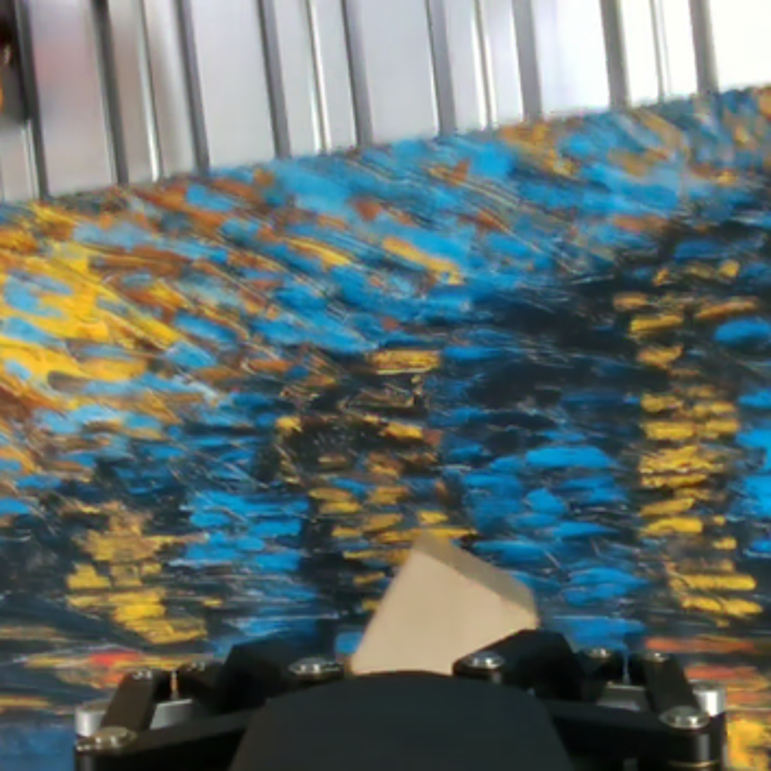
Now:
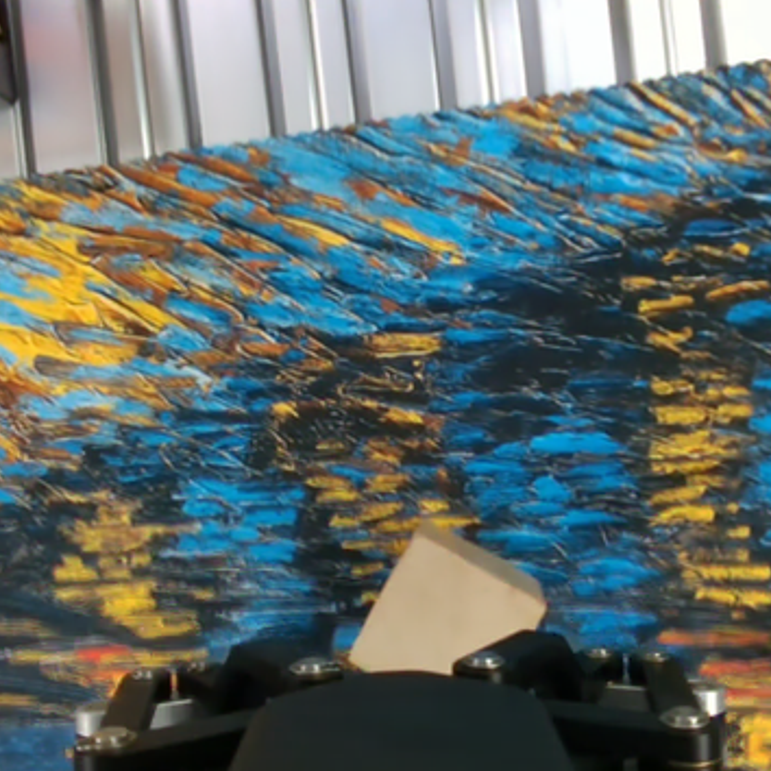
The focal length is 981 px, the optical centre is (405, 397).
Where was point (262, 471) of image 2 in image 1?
[267, 483]
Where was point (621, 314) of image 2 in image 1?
[613, 333]
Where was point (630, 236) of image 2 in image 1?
[622, 257]
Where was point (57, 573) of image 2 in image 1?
[70, 581]
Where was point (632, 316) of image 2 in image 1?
[624, 336]
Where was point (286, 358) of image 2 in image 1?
[290, 374]
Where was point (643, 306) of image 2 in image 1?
[634, 325]
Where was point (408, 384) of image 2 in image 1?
[407, 400]
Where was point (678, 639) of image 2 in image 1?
[666, 645]
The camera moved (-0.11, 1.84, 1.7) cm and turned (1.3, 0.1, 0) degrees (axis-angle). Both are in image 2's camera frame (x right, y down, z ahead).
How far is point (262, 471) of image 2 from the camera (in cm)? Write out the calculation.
Match in image 1: (267, 483)
Lens distortion: small
Corrected for the turn = (267, 483) rotated by (-1.3, -0.1, 0) degrees = (265, 506)
Disparity in y = 506 − 471 = 35 px
Pixels from centre = 506 − 397 = 109 px
Depth = (focal length × move down − pixels from centre × move ahead) ÷ disparity = (981 × 1.84 − 109 × 1.7) ÷ 35 = (1805.04 − 185.3) ÷ 35 = 1619.74 ÷ 35 = 46.3 cm
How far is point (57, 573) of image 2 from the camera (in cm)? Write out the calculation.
Match in image 1: (70, 581)
Lens distortion: small
Corrected for the turn = (70, 581) rotated by (-1.3, -0.1, 0) degrees = (67, 604)
Disparity in y = 604 − 573 = 31 px
Pixels from centre = 604 − 397 = 207 px
Depth = (focal length × move down − pixels from centre × move ahead) ÷ disparity = (981 × 1.84 − 207 × 1.7) ÷ 31 = (1805.04 − 351.9) ÷ 31 = 1453.14 ÷ 31 = 46.9 cm
